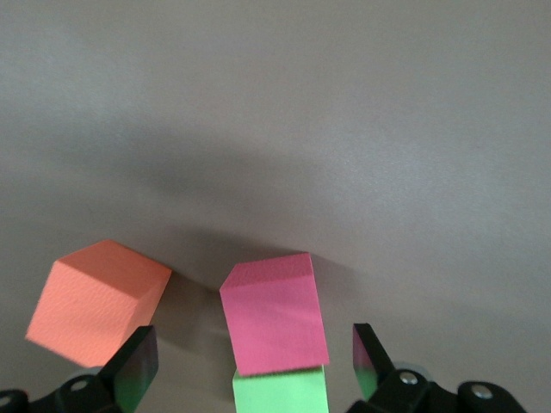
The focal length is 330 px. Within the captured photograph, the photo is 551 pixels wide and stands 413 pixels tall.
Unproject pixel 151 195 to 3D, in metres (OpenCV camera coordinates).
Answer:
(-0.099, -0.009, 0.259)

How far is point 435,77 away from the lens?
0.235 m

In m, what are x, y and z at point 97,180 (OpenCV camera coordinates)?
(-0.141, -0.022, 0.260)

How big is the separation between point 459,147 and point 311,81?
118 millimetres

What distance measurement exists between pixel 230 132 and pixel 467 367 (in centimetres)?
26.0

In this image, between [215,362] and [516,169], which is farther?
[215,362]

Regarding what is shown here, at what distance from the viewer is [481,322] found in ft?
0.835

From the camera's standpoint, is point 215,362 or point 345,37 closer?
point 345,37

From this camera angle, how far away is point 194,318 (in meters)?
0.269

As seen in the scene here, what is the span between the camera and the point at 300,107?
0.243 m

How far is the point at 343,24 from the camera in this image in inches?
9.25

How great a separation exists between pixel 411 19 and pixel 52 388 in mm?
411

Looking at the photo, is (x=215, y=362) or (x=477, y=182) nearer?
(x=477, y=182)

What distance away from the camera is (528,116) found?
23.5 centimetres

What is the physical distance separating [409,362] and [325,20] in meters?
0.267

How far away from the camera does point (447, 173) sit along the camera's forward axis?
0.243 meters

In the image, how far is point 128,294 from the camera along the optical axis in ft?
0.692

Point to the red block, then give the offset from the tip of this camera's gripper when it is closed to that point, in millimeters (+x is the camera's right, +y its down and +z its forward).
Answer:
(274,312), offset (9, 5, 41)
